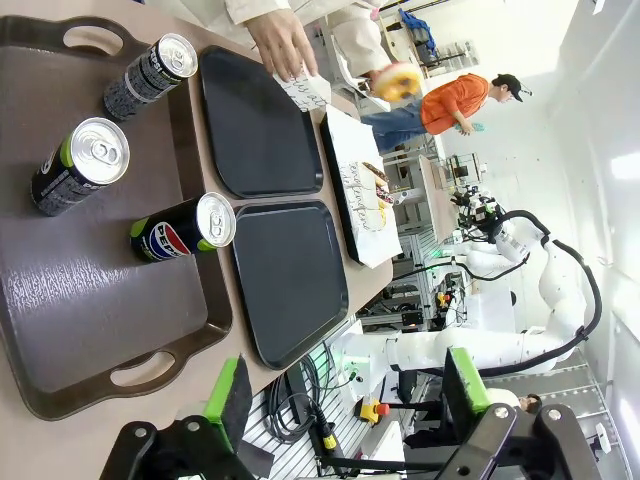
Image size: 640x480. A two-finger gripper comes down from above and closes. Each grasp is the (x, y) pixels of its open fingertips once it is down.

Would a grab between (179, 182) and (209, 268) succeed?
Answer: Yes

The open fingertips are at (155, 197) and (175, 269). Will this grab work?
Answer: No

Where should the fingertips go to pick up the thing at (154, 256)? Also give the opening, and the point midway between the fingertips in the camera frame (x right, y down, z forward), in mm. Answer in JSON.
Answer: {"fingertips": [[185, 189], [205, 261]], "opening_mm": 72, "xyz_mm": [-120, -18, 338]}

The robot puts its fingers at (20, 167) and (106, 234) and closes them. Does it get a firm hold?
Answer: No

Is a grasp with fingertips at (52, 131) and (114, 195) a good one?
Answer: Yes

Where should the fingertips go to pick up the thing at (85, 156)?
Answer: [[60, 126], [109, 199]]

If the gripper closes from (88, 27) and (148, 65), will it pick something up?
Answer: No

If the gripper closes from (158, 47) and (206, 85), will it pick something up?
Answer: No

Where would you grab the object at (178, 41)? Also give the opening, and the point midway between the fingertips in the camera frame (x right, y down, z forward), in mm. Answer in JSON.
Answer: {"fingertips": [[140, 41], [178, 95]], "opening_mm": 73, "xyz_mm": [-163, -179, 315]}

